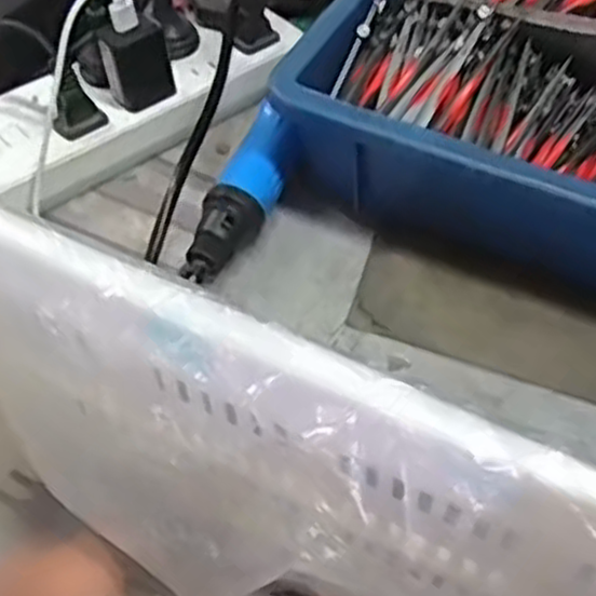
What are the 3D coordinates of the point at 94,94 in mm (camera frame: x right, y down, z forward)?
(-117, -118, 506)

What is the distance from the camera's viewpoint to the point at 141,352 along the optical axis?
346 millimetres

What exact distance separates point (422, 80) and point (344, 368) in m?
0.216

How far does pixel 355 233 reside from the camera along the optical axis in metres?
0.463

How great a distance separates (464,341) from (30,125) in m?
0.277

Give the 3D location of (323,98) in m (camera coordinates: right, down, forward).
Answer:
(0.015, -0.103, 0.427)

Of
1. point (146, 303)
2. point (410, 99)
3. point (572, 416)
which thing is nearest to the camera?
point (146, 303)

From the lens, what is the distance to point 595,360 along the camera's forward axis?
1.307 feet

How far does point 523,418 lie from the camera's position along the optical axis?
383 millimetres

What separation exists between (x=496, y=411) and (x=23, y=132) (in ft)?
1.014

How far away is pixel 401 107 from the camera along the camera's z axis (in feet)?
1.448

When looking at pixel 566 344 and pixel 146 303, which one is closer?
pixel 146 303

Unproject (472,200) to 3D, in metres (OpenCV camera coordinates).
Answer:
(0.092, -0.051, 0.416)

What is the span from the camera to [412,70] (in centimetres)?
45.1

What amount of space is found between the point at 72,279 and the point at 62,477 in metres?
0.122

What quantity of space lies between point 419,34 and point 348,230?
12.0 centimetres

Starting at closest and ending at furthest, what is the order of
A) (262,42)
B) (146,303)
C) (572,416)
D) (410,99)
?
(146,303)
(572,416)
(410,99)
(262,42)

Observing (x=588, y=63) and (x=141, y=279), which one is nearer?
(x=141, y=279)

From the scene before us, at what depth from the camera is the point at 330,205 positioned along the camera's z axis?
480mm

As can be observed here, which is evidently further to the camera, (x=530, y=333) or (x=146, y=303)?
(x=530, y=333)

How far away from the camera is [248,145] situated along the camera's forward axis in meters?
0.461

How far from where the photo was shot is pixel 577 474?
25.8 centimetres

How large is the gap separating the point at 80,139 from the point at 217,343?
21.9 cm
